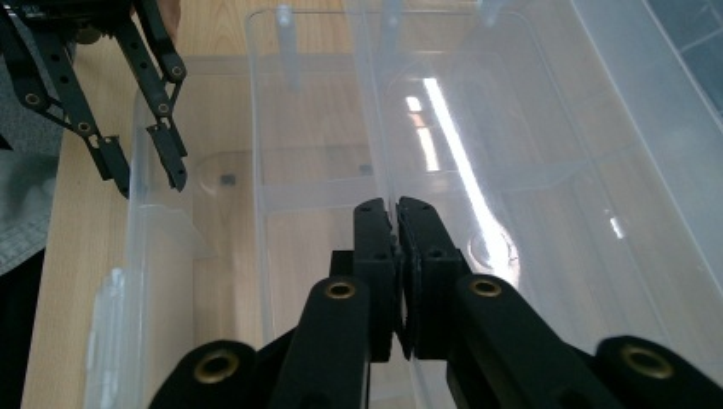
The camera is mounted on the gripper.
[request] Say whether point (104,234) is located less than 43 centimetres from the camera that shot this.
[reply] yes
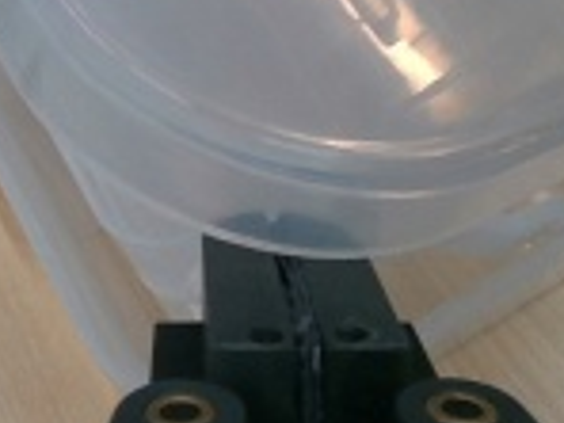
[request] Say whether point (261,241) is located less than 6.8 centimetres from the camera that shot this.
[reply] no
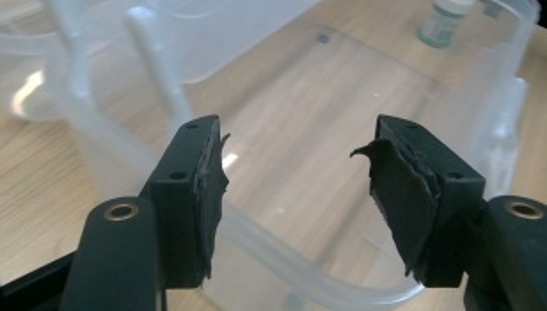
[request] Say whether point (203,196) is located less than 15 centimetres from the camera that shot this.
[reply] yes
